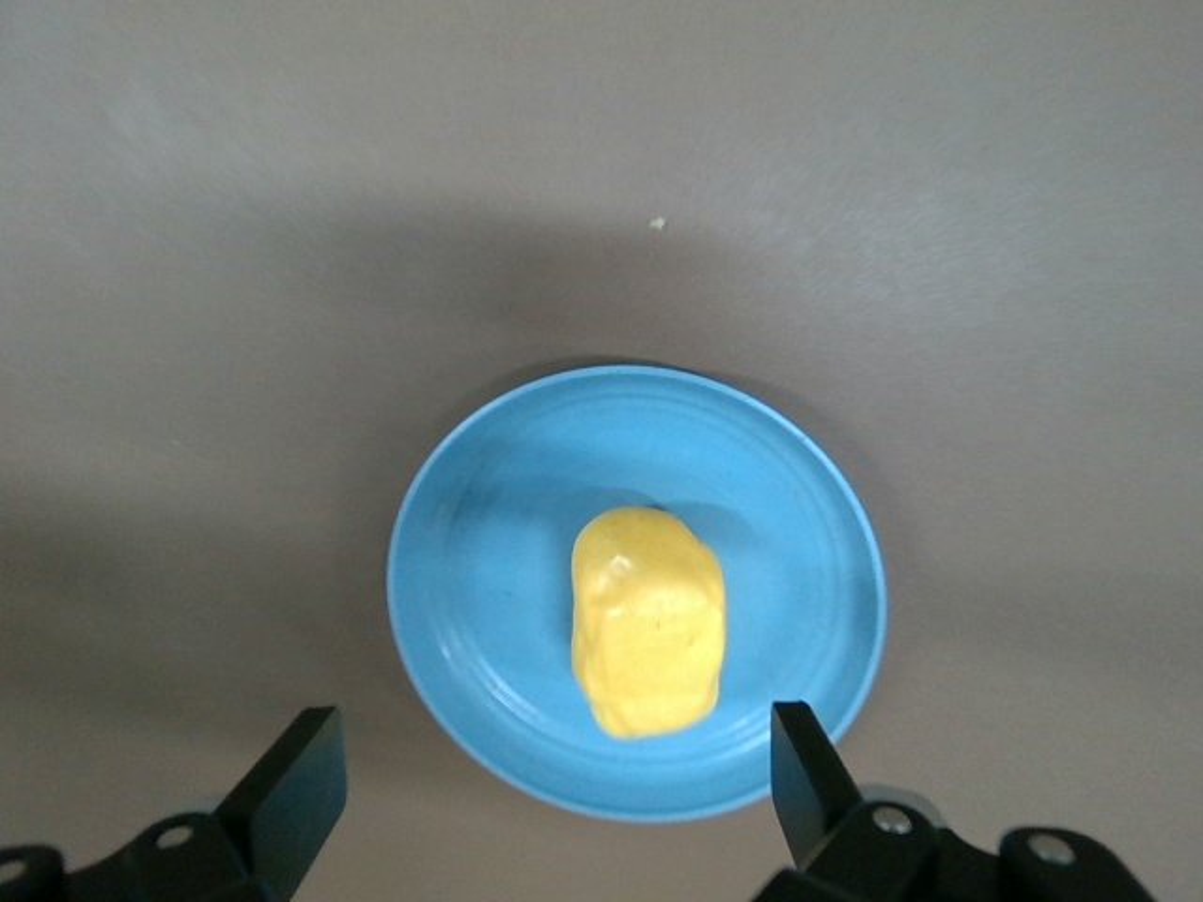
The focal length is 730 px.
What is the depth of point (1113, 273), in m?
0.262
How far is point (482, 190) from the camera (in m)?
0.285
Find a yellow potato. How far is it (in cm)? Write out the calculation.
Position in the image: (649, 600)
Edge pixels: (648, 508), (648, 735)
Apparent size = 735 − 508 = 227 px
Physical size ≈ 8.7 cm
Depth = focal length × physical size ÷ apparent size = 730 × 8.7 ÷ 227 = 28.0 cm
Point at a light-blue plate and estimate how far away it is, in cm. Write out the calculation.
Position in the image: (583, 442)
Edge pixels: (452, 735), (817, 448)
Apparent size = √((817 − 452)² + (735 − 448)²) = 464 px
Physical size ≈ 20.4 cm
Depth = focal length × physical size ÷ apparent size = 730 × 20.4 ÷ 464 = 32.1 cm
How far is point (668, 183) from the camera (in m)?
0.274
